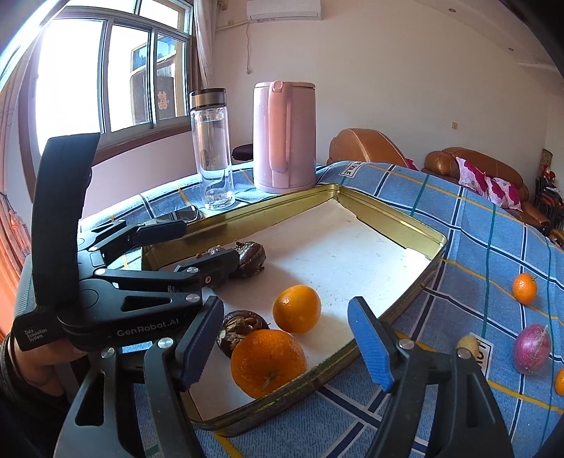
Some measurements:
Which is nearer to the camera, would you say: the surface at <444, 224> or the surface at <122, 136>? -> the surface at <444, 224>
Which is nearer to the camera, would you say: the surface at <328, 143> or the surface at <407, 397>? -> the surface at <407, 397>
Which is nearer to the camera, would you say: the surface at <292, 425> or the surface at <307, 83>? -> the surface at <292, 425>
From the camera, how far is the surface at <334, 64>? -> 1704 millimeters
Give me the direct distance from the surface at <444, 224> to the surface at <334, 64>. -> 2387 millimeters
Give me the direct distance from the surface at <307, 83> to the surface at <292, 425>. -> 472 millimeters
